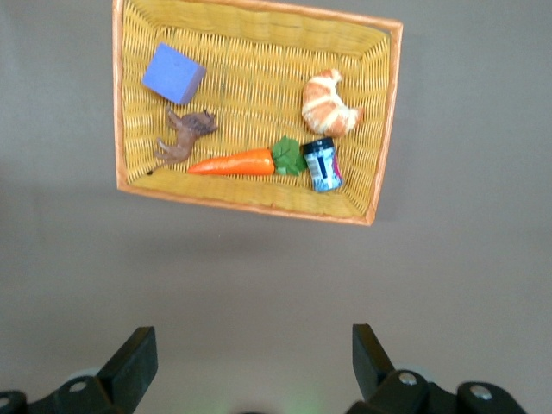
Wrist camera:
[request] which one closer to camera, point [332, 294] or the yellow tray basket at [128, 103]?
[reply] The yellow tray basket at [128, 103]
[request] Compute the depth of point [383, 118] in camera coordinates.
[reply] Around 18.5 inches
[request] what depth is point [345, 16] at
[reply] Around 17.0 inches
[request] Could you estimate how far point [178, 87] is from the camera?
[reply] Around 18.3 inches
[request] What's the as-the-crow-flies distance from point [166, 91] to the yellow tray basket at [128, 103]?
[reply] Around 2.5 inches
